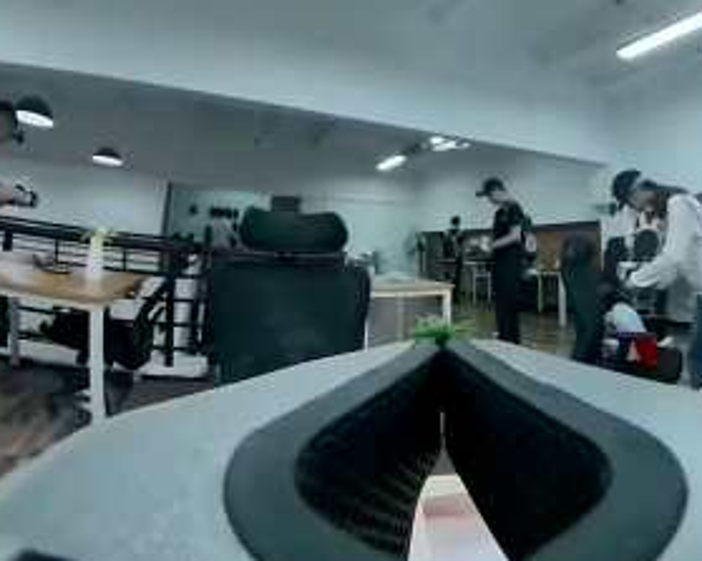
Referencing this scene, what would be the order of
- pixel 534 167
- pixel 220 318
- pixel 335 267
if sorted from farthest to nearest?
pixel 534 167, pixel 335 267, pixel 220 318

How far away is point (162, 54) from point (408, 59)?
2138 mm

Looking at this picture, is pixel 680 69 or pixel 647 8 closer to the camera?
pixel 647 8

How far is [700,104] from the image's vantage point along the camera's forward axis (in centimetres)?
274.4

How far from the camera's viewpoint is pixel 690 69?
2.710 m

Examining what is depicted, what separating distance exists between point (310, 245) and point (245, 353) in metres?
0.386

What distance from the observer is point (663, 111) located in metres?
3.174

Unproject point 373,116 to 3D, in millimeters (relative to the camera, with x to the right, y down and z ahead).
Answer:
(164, -1376, 3039)

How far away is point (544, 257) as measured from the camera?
533.7 centimetres

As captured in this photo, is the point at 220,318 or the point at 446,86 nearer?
the point at 220,318

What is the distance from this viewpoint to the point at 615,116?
3781mm

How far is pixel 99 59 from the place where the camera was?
236.2cm

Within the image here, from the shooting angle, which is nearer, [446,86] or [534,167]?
[446,86]

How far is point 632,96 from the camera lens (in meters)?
3.482

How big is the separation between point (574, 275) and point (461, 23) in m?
2.956

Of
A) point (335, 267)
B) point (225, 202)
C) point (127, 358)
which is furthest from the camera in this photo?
point (225, 202)

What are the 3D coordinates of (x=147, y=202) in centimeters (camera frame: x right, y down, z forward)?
(-330.6, -107.8, 592.5)

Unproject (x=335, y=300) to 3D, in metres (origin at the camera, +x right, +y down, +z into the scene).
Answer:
(-0.049, 0.065, 1.273)

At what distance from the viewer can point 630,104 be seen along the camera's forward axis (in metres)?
3.543

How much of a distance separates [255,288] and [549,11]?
3796mm

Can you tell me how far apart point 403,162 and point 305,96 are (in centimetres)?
310.4

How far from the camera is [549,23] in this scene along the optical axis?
2957mm

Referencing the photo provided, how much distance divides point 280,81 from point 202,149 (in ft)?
10.520
